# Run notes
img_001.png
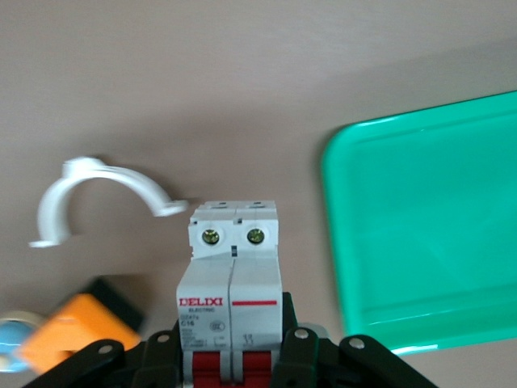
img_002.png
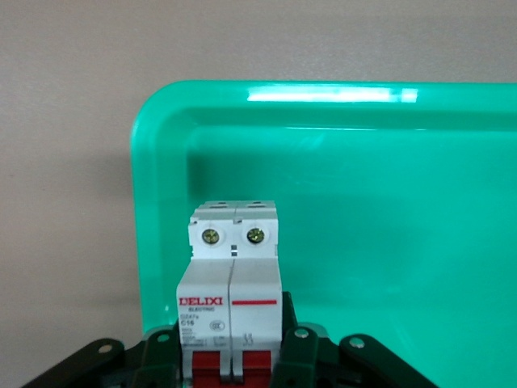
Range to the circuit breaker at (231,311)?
Depth: 115 mm.
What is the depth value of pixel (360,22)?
Roughly 182 mm from the viewpoint.
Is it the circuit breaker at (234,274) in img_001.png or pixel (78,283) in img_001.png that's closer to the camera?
Going with the circuit breaker at (234,274) in img_001.png.
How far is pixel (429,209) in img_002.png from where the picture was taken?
About 202 mm from the camera.
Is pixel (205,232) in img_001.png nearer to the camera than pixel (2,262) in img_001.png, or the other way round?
Pixel (205,232) in img_001.png is nearer.
